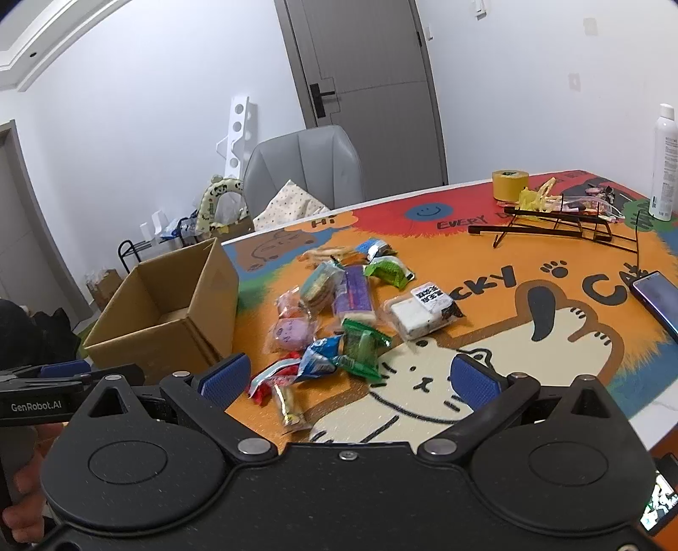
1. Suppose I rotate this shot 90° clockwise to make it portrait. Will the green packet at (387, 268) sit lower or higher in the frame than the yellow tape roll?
higher
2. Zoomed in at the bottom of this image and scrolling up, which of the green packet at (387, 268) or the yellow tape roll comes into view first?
the green packet
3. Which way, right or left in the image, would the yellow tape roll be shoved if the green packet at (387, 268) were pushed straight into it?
right
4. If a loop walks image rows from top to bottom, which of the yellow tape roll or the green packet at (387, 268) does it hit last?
the green packet
